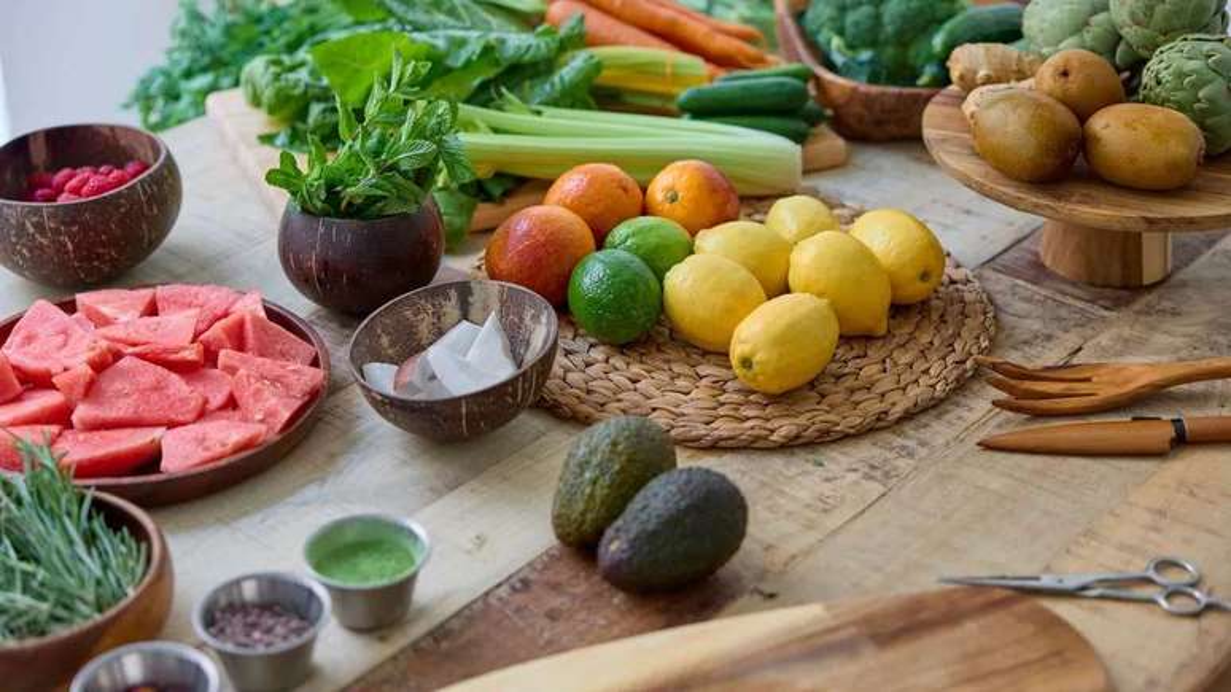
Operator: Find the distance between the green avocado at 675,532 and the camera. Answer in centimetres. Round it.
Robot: 128 centimetres.
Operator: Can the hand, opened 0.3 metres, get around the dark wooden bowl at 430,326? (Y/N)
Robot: Y.
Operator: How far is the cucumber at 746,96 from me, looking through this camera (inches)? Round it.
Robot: 73 inches.
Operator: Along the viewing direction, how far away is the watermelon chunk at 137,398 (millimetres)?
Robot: 1426 millimetres.
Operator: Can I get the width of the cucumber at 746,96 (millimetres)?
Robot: 26 millimetres.
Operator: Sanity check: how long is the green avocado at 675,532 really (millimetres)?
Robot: 91 millimetres.
